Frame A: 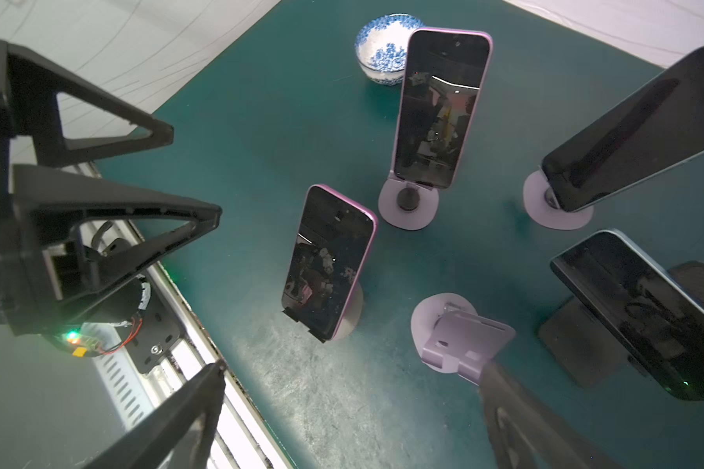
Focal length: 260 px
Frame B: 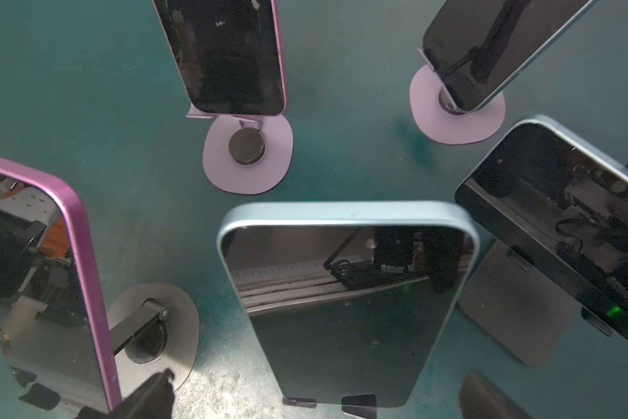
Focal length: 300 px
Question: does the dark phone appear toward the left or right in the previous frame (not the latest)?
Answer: right

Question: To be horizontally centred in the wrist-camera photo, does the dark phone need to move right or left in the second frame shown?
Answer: right

